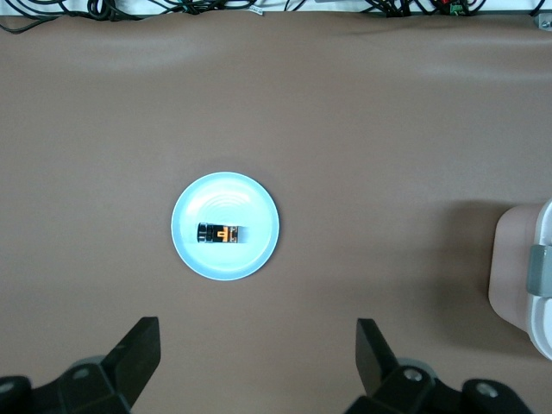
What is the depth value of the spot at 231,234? Its depth is about 557 mm.
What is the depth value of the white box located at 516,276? Its depth is about 475 mm.
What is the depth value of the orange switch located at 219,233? Its depth is about 553 mm.
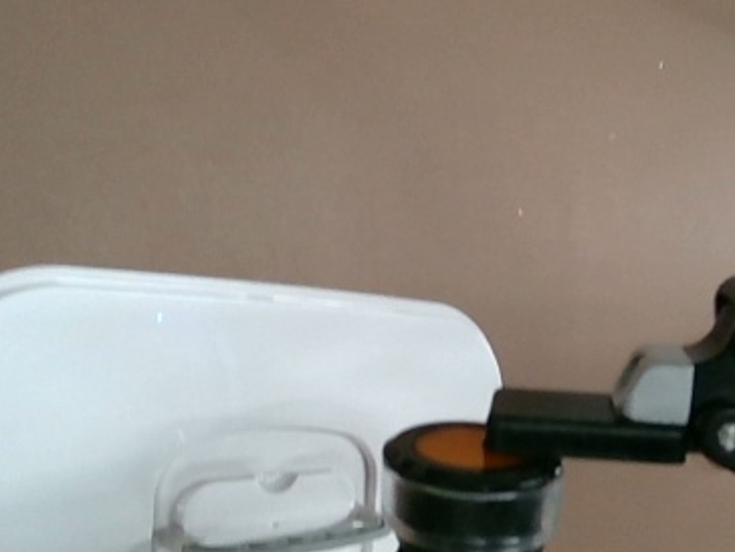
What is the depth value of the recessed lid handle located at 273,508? Its depth is about 396 mm.
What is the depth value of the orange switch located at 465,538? Its depth is about 167 mm.
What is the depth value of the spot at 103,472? Its depth is about 349 mm.
